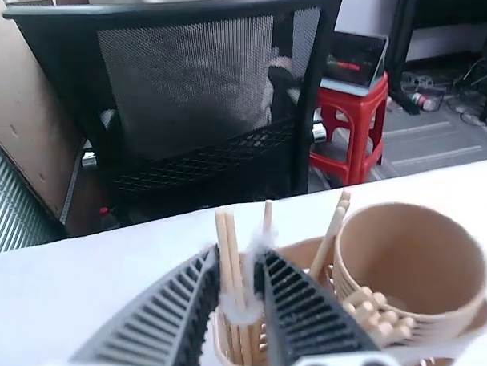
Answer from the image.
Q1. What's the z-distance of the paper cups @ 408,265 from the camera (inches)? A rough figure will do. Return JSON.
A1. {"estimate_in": 10}

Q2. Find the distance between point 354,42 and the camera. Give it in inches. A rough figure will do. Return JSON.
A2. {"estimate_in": 55}

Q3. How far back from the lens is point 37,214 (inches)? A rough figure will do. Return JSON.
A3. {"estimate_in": 43}

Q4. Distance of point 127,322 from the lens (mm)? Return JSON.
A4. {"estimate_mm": 90}

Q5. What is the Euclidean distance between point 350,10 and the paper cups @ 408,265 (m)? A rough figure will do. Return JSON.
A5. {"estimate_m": 2.14}

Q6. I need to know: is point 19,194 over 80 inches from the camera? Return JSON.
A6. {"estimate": false}

